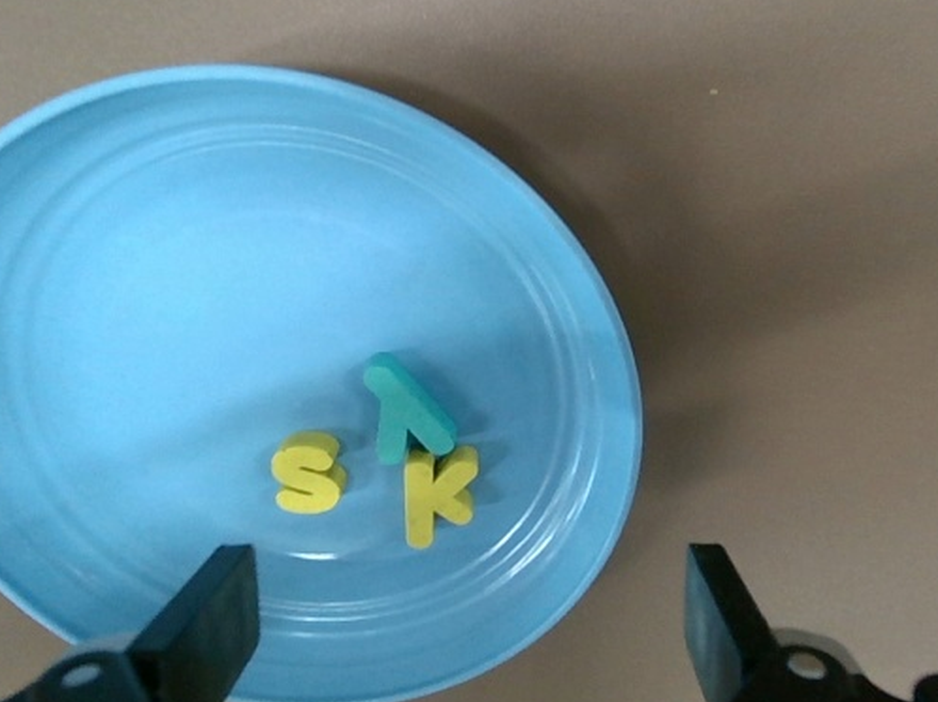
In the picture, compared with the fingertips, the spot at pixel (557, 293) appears higher.
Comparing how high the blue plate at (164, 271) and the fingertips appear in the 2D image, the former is higher.
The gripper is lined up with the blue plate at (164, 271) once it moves 86 mm left and 63 mm up.
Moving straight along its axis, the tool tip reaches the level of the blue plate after 39 mm.
